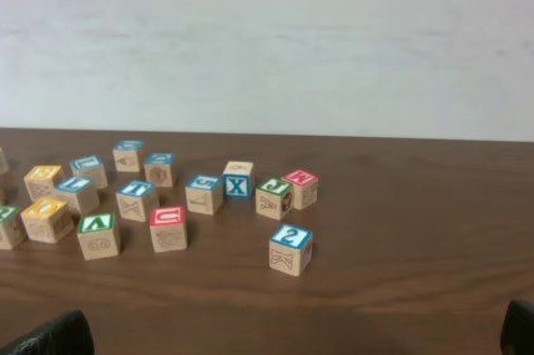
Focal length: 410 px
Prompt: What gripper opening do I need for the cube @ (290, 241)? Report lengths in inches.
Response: 1.5

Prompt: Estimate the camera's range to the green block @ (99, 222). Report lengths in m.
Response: 0.363

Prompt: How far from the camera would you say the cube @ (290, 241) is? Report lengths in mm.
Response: 345

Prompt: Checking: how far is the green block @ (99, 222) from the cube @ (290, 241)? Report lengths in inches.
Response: 6.8

